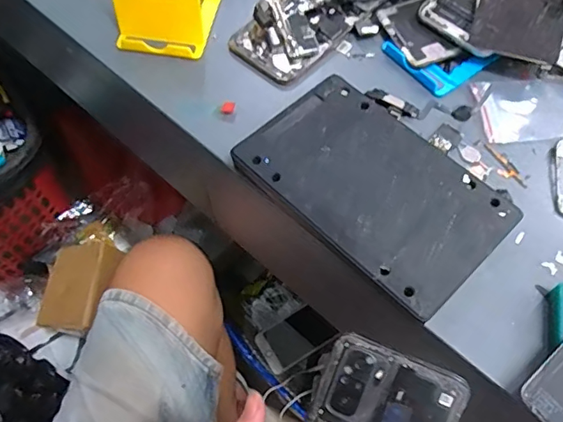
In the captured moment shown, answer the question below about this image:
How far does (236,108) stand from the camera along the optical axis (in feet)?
1.29

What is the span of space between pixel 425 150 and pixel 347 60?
114 mm

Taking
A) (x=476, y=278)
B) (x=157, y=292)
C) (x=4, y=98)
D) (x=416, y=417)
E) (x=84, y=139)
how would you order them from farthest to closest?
(x=84, y=139), (x=4, y=98), (x=157, y=292), (x=476, y=278), (x=416, y=417)

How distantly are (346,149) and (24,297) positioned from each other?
3.055ft

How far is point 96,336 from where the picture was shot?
54.0 cm

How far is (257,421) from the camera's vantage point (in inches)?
13.37

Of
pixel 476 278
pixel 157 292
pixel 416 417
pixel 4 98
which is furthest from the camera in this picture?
pixel 4 98

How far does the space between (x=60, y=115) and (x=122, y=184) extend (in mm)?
167

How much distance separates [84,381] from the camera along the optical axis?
506 mm

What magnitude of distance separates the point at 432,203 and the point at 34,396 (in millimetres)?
891

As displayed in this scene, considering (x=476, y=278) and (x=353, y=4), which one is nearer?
(x=476, y=278)

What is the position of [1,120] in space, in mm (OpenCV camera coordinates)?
(-490, -154, 922)

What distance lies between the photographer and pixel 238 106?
395 mm

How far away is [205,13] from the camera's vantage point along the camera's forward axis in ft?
1.45

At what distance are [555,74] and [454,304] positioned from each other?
0.754 ft

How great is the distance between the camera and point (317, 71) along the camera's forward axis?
41.1 cm

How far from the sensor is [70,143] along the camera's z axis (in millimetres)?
1001

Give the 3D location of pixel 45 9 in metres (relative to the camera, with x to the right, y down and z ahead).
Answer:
(-0.203, -0.172, 0.460)

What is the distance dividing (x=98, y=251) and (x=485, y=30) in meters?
0.77

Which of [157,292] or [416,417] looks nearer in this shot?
[416,417]

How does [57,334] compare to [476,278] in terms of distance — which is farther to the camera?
[57,334]

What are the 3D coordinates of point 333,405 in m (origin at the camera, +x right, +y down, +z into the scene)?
(0.028, 0.103, 0.250)

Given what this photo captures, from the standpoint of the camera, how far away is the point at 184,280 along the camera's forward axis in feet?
1.88
